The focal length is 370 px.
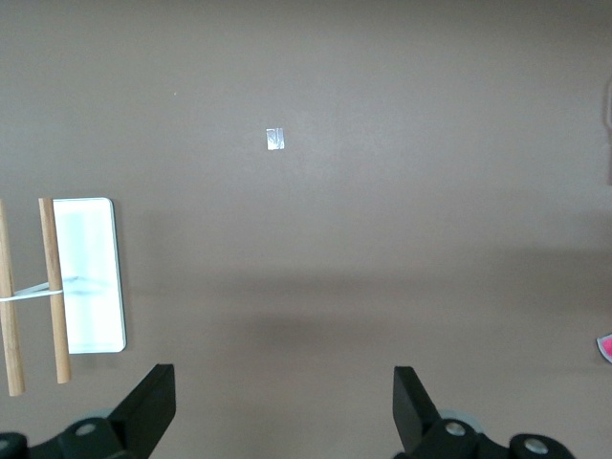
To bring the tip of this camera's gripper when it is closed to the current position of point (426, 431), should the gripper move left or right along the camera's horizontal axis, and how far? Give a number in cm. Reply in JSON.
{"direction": "right", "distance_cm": 4.6}

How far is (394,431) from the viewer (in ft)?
1.931

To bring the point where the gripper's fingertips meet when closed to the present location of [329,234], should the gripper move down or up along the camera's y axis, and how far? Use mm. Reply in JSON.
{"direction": "up", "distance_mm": 60}

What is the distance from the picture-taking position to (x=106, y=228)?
56.2 centimetres

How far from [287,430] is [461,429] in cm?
56.1

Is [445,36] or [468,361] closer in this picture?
[445,36]

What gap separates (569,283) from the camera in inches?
22.09

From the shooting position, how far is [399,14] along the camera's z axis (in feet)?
1.730

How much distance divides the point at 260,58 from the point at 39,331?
0.545 metres

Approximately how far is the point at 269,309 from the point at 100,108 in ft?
1.289

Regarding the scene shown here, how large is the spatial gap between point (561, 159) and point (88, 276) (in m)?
0.738

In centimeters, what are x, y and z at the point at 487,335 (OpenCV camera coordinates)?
(27.6, 15.7, 57.1)

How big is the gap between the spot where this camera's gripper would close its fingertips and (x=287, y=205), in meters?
0.407

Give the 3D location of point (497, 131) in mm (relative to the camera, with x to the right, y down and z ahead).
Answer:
(277, -150, 541)

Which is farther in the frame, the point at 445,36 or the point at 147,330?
the point at 147,330

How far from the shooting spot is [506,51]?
53.0 cm

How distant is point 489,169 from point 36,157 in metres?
0.680

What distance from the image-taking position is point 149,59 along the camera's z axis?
0.539m

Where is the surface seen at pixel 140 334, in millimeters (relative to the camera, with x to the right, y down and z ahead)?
(-266, 158, 580)

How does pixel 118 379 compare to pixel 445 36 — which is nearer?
pixel 445 36

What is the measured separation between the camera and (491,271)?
1.841 feet

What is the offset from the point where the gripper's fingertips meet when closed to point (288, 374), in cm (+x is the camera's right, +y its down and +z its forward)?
(-2.2, 15.9, 41.8)

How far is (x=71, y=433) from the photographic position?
0.102m

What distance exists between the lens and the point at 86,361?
23.07 inches

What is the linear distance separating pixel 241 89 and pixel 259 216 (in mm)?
188
